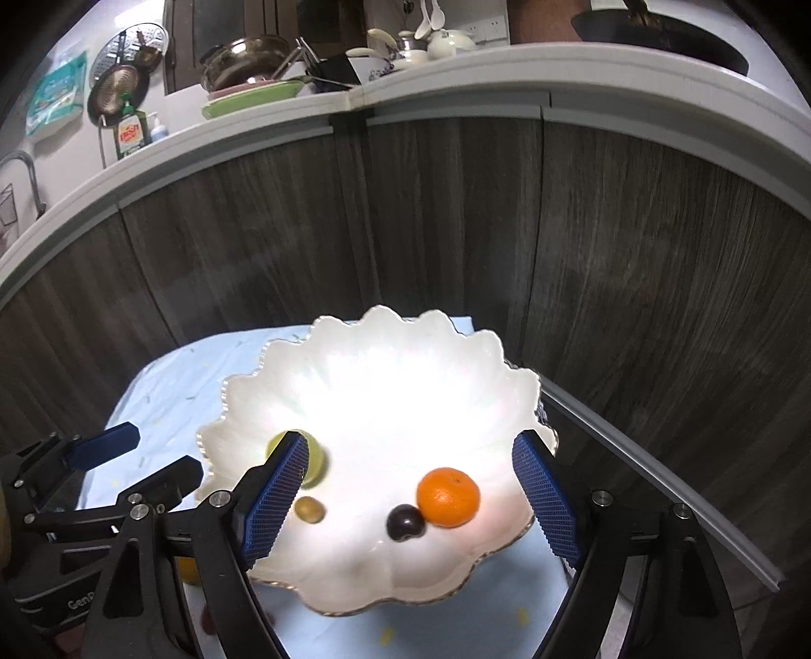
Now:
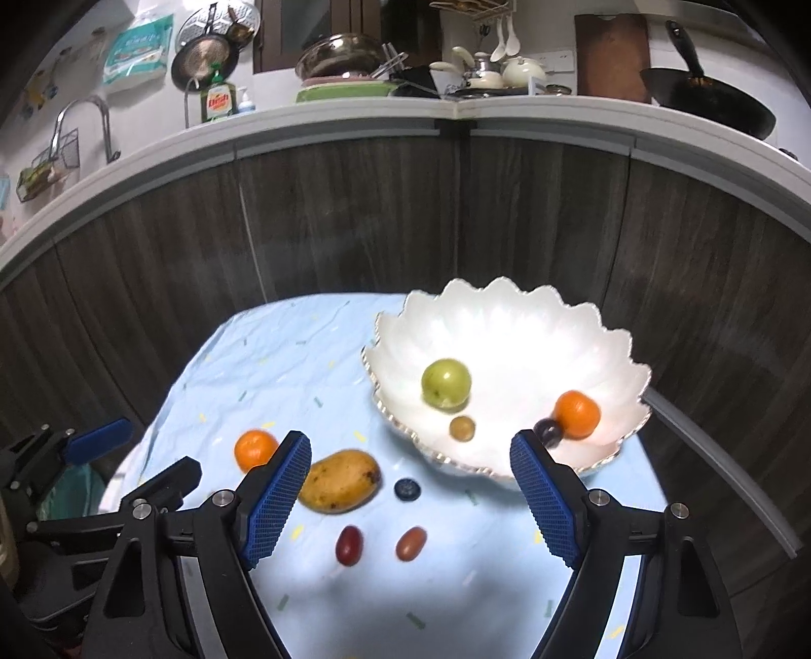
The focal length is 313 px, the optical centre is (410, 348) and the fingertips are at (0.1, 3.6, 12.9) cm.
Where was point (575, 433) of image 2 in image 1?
[441, 525]
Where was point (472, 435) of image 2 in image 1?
[320, 518]
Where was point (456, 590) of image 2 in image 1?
out of view
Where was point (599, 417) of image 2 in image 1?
[478, 502]
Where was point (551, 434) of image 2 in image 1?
[407, 527]
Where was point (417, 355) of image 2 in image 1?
[280, 413]
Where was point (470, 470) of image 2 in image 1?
[275, 584]
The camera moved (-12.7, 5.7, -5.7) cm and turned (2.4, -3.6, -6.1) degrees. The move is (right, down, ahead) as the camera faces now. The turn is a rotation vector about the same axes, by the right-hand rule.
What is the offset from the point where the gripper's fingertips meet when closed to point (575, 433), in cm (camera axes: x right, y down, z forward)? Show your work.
Same point in image 1: (441, 525)
Lens distortion: too large to triangulate
Estimated depth ≈ 24.5 cm
Right of the camera ≈ 14.8 cm
Down from the camera ≈ 7.7 cm
From the fingertips = (right, down, depth) − fingertips = (14.8, 7.7, 24.5) − (0.1, 3.6, 12.9) = (14.7, 4.1, 11.6) cm
Between the fingers? no
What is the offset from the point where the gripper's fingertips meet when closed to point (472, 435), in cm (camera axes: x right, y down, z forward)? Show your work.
Same point in image 1: (320, 518)
Lens distortion: too large to triangulate
Estimated depth ≈ 26.8 cm
Right of the camera ≈ 5.6 cm
Down from the camera ≈ 7.8 cm
From the fingertips = (right, down, depth) − fingertips = (5.6, 7.8, 26.8) − (0.1, 3.6, 12.9) = (5.5, 4.2, 13.9) cm
Between the fingers? no
